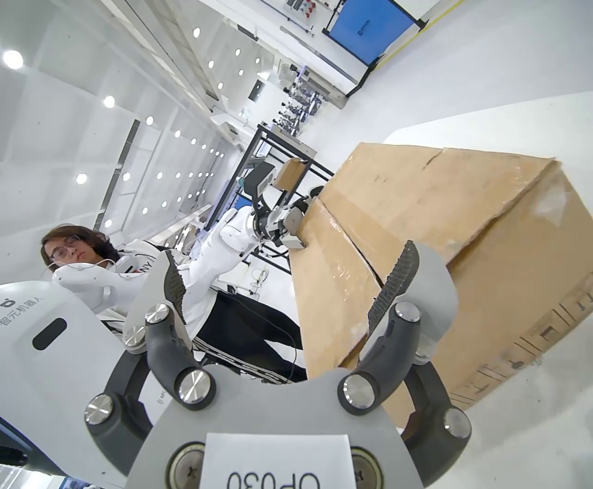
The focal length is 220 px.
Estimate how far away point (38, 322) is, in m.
0.342
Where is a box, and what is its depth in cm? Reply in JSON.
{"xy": [293, 168], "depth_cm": 151.1}
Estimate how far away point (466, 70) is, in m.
1.418
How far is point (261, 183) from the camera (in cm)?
39.6
